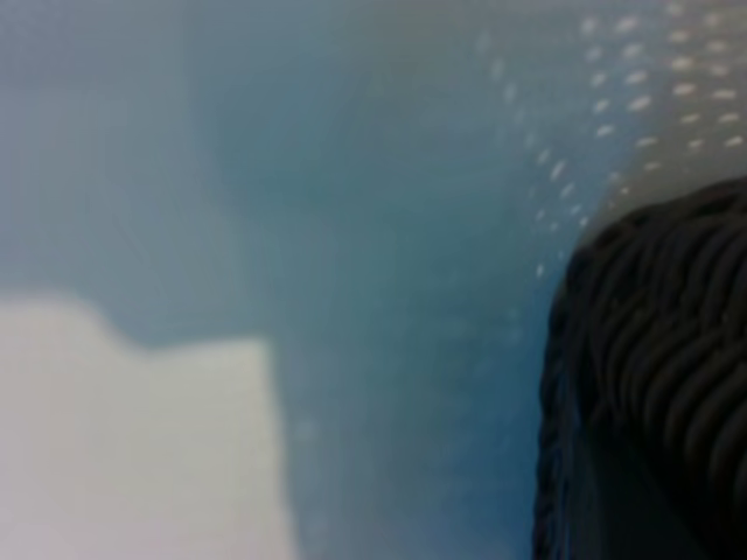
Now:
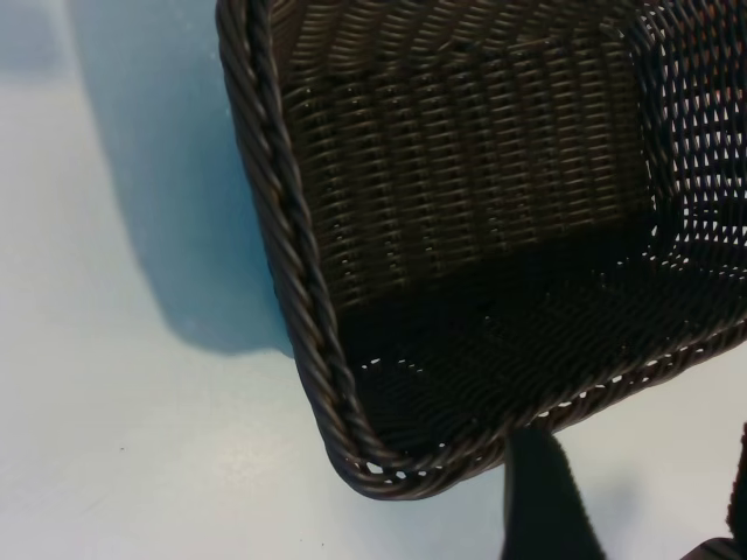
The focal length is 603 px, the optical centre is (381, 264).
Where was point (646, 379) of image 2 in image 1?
out of view
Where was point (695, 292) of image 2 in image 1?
out of view
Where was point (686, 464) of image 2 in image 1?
out of view
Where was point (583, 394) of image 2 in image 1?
out of view
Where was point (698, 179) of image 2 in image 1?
out of view
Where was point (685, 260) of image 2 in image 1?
out of view
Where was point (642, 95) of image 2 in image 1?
out of view
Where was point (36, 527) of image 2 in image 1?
out of view
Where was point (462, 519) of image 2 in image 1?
out of view
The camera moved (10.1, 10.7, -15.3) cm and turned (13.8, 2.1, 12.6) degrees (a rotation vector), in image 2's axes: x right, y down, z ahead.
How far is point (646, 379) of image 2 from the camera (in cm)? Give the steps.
Match in image 1: out of view, so can't triangulate
Estimated depth ≈ 27.9 cm
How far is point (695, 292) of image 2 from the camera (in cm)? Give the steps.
Match in image 1: out of view, so can't triangulate
Estimated depth ≈ 32.8 cm
